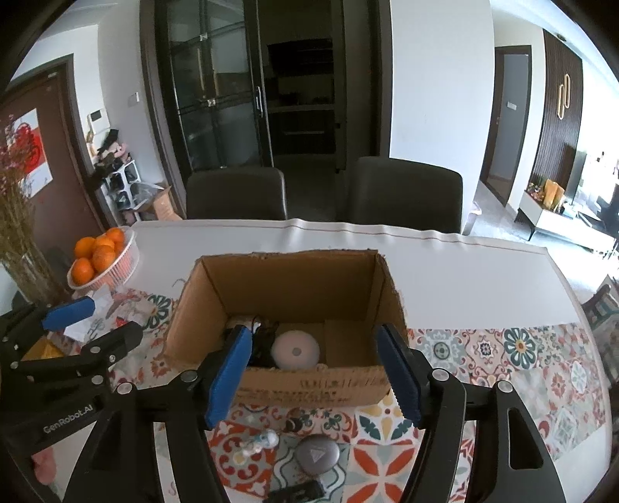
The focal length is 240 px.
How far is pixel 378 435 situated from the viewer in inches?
9.78

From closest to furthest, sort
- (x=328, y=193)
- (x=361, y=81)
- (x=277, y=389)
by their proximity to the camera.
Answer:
(x=277, y=389)
(x=361, y=81)
(x=328, y=193)

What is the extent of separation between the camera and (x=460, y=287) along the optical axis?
421 millimetres

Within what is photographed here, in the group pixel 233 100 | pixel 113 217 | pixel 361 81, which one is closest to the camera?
pixel 361 81

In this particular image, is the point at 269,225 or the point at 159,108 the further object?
the point at 159,108

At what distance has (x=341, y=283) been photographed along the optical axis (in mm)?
316

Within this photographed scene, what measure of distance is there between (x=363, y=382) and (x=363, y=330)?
16.4cm

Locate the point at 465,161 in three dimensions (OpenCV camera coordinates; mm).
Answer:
(908, -627, 1111)

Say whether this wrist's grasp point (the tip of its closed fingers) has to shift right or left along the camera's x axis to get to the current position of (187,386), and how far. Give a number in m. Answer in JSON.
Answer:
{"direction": "left", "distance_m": 0.046}

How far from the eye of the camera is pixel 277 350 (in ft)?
1.025

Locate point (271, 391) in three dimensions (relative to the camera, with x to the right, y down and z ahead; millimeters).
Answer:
(-44, 130, 222)

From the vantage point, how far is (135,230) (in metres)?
0.673

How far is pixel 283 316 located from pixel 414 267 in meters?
0.289

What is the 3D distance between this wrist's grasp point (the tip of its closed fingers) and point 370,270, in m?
0.187

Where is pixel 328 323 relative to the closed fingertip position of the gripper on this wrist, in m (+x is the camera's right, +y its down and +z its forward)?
(0.023, 0.053, 0.241)

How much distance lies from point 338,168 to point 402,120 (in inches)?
24.52

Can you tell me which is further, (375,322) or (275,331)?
(275,331)

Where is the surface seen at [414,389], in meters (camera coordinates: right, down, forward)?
(0.036, 0.043, 0.071)

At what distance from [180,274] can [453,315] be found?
58.5cm

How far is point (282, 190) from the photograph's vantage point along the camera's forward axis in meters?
0.637

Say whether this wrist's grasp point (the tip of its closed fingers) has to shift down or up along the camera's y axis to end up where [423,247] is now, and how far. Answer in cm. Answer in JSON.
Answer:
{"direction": "up", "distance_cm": 8.2}

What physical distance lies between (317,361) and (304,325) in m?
0.076

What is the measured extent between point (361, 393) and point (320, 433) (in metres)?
0.084

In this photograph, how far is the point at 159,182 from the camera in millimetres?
1525

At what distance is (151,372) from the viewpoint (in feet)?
1.036

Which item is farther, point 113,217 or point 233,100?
point 113,217

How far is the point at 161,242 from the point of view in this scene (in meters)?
0.601
